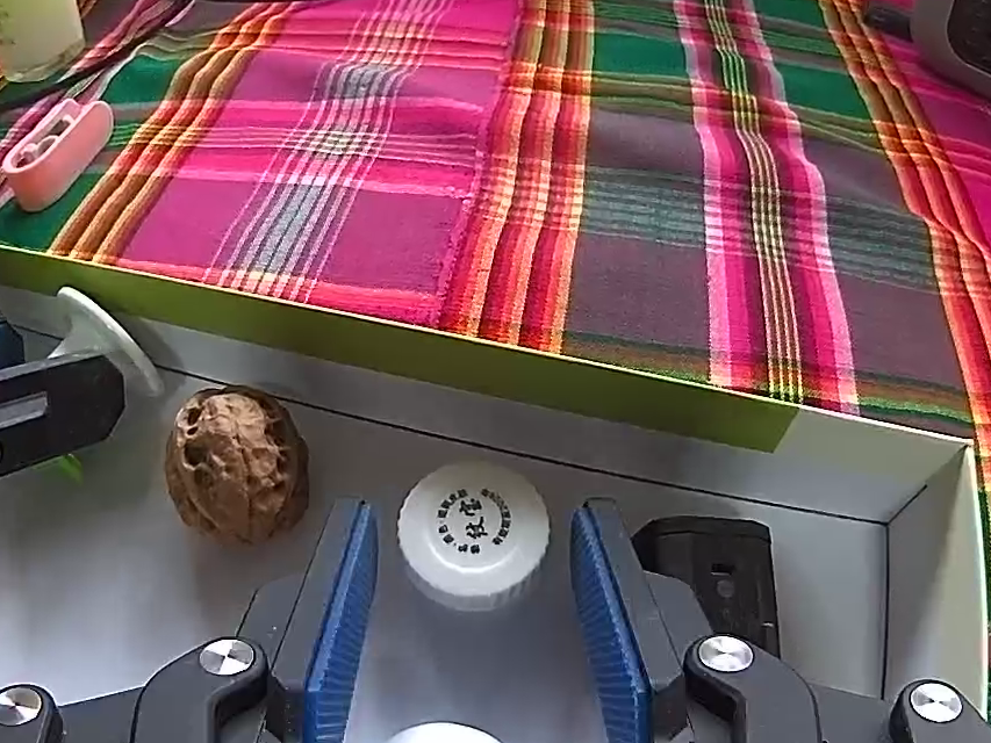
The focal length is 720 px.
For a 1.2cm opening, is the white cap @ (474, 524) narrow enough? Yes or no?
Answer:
no
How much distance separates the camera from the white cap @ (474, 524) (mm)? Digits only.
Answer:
122
